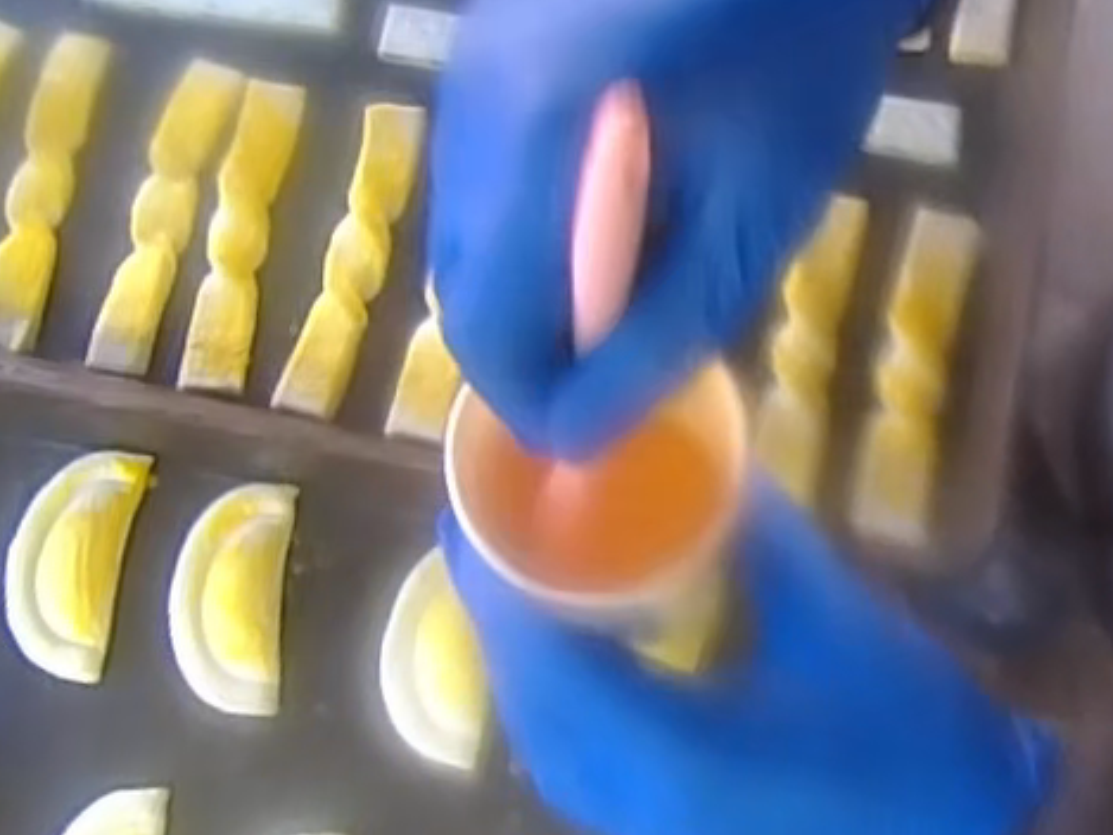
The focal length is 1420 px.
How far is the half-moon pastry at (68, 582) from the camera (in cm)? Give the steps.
Edges: (98, 451), (43, 673)
Actual size: about 9.0 cm
Apparent size = sqrt((98 - 43)^2 + (673 - 451)^2) = 229 px
Depth = focal length * actual size / apparent size = 1420 * 9.0 / 229 = 55.8 cm
